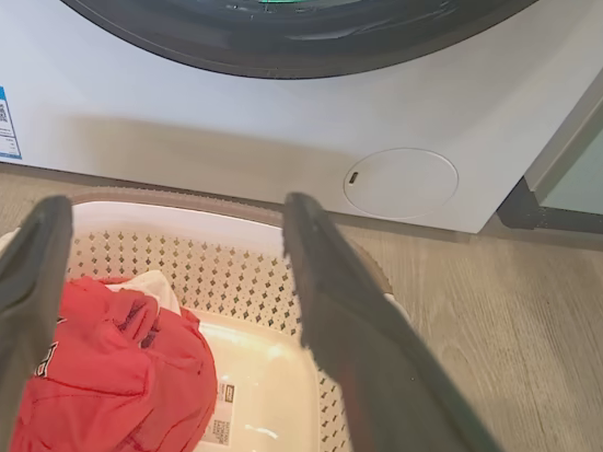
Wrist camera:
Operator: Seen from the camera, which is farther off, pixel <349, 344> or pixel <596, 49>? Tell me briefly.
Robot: It's pixel <596, 49>.
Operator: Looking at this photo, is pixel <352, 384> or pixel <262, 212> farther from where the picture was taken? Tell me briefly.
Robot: Pixel <262, 212> is further.
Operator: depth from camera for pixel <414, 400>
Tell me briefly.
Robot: It's about 7.0 cm away.
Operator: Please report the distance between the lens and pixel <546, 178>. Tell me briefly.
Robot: Depth: 59.7 cm.
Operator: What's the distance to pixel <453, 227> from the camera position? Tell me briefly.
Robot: I'd estimate 64.7 cm.
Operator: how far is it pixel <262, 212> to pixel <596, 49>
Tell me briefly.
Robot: Roughly 29.1 cm in a straight line.
